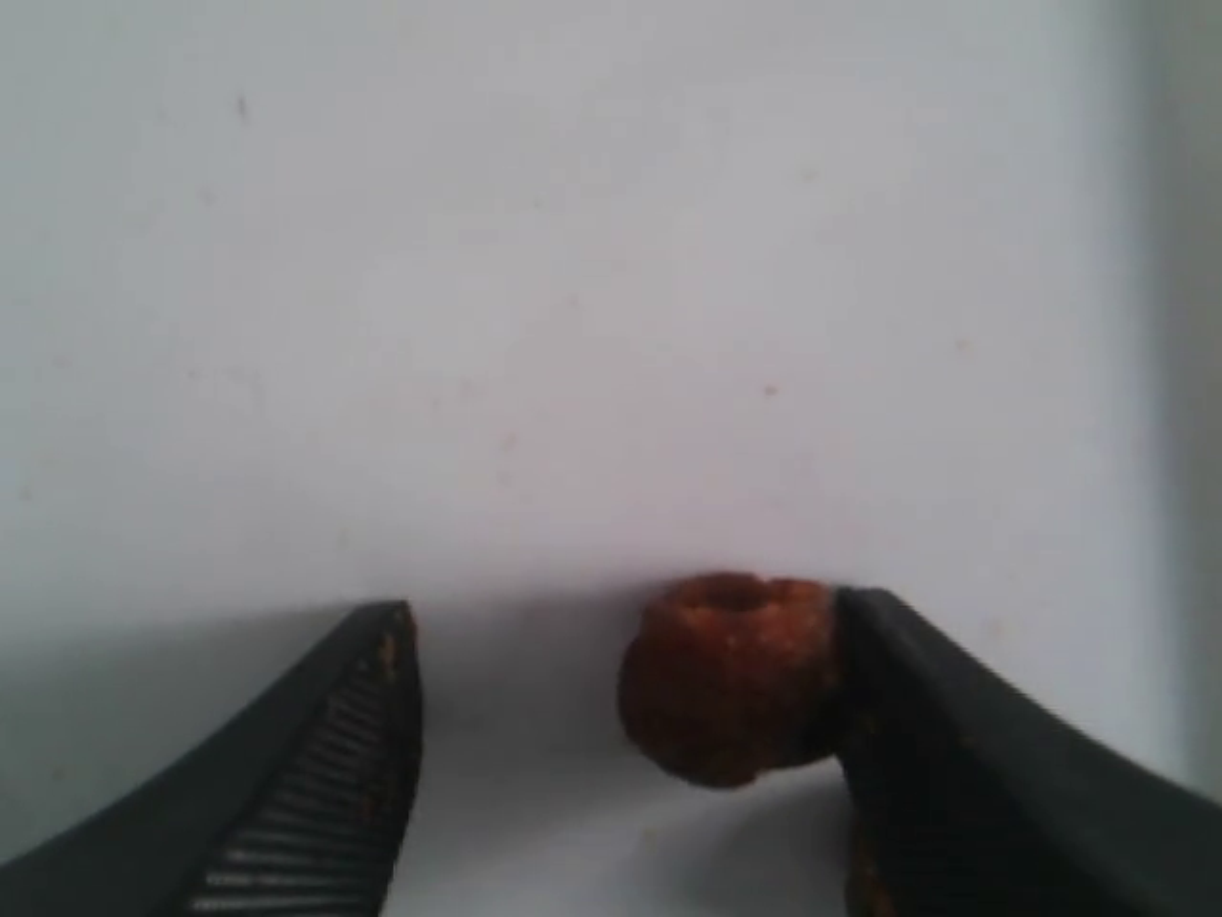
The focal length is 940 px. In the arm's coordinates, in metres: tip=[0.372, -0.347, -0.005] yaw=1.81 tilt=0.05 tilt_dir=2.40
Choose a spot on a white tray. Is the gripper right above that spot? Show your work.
White tray: pixel (520, 314)
Where the gripper would land: (620, 665)
Error right in the picture ≈ -0.012 m
Error up in the picture ≈ 0.044 m
Picture right, in the arm's axes = (cos(yaw), sin(yaw)) = (cos(1.81), sin(1.81)) = (-0.237, 0.972)
Picture up, in the arm's axes = (-sin(yaw), cos(yaw)) = (-0.972, -0.237)
Move = error right × picture right + error up × picture up = -0.012 × (-0.237, 0.972) + 0.044 × (-0.972, -0.237) = (-0.040, -0.022) m
Target = tip + move = (0.372, -0.347) + (-0.040, -0.022) = (0.332, -0.369) m
Length of the move = √((-0.040)² + (-0.022)²) = 0.046 m
Lined up (within 0.02 m)? 0.046 ≥ 0.02, so no
